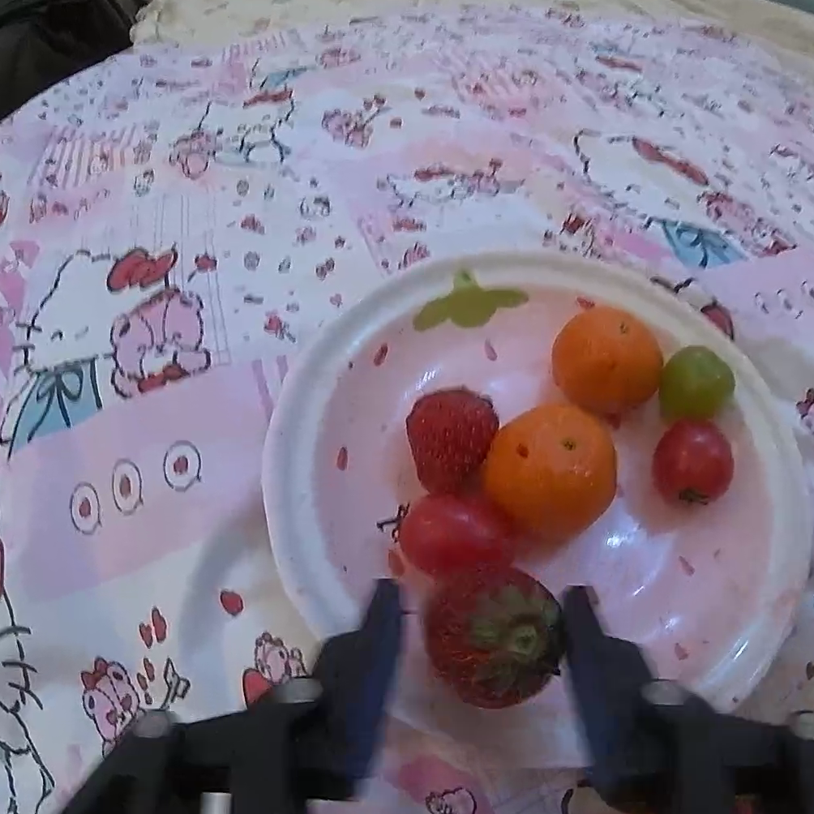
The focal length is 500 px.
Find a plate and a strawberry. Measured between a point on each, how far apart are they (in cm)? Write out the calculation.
Plate: at (703, 585), depth ~ 17.0 cm
Strawberry: at (451, 428), depth ~ 16.1 cm
Difference across the image ~ 10.9 cm
Depth difference = 17.0 - 16.1 = 0.9 cm
Total distance = sqrt(difference across the image**2 + depth difference**2) = sqrt(10.9**2 + 0.9**2) = 10.9 cm
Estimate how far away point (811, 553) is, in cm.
15.4
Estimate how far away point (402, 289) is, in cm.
18.9
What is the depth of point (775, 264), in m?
0.233
